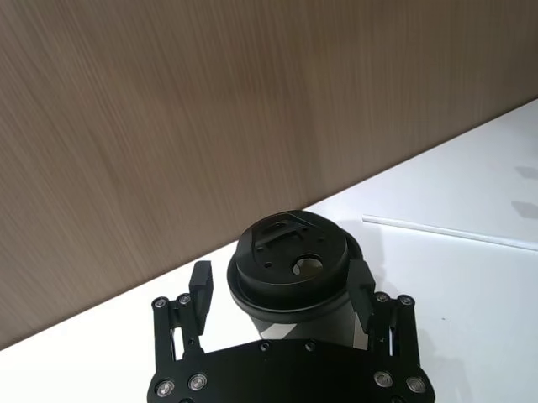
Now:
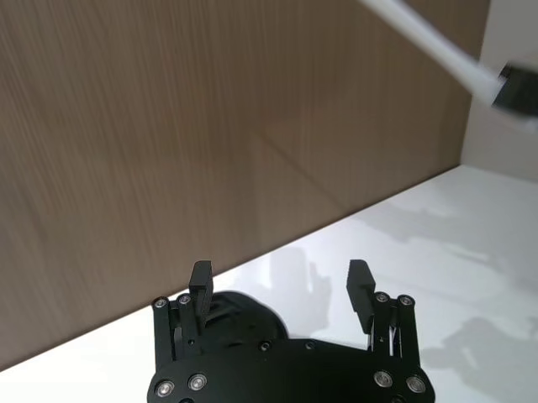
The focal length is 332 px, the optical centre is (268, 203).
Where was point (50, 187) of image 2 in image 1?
[117, 131]
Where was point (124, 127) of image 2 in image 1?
[179, 65]
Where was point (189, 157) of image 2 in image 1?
[245, 95]
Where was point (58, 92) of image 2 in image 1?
[114, 33]
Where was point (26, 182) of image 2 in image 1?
[96, 127]
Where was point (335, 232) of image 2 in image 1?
[404, 171]
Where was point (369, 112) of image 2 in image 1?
[438, 32]
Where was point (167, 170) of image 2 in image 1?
[224, 109]
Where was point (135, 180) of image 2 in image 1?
[194, 122]
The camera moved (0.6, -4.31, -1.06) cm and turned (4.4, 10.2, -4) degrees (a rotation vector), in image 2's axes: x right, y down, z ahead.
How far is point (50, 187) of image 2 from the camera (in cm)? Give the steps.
In image 1: (117, 131)
Lens distortion: small
With the camera's turn undone = (117, 131) rotated by (-4.4, -10.2, 4) degrees = (47, 138)
Shift in y = 138 - 187 = -49 px
Pixels from centre = 138 - 203 = -65 px
Depth = (focal length · move down - pixels from centre · move ahead) / shift = (332 · (-4.31) - (-65) · (-1.06)) / (-49) = (-1430.92 - 68.9) / (-49) = -1499.82 / (-49) = 30.6 cm
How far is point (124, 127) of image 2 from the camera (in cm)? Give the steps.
In image 1: (179, 65)
Lens distortion: small
With the camera's turn undone = (179, 65) rotated by (-4.4, -10.2, 4) degrees = (125, 78)
Shift in y = 78 - 127 = -49 px
Pixels from centre = 78 - 203 = -125 px
Depth = (focal length · move down - pixels from centre · move ahead) / shift = (332 · (-4.31) - (-125) · (-1.06)) / (-49) = (-1430.92 - 132.5) / (-49) = -1563.42 / (-49) = 31.9 cm
